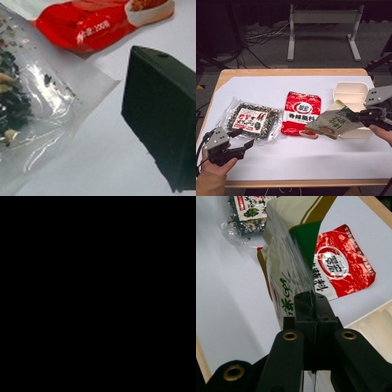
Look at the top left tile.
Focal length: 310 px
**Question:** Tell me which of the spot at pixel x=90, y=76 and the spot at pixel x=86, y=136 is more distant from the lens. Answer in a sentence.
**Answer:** The spot at pixel x=90, y=76 sits farther back.

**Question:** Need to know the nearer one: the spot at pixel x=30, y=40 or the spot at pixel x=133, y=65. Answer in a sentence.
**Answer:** The closer one is the spot at pixel x=133, y=65.

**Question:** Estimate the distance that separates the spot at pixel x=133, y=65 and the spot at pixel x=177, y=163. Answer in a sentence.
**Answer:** It's about 3.4 cm.

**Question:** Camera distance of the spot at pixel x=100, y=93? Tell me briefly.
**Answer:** 24.5 cm, roughly.

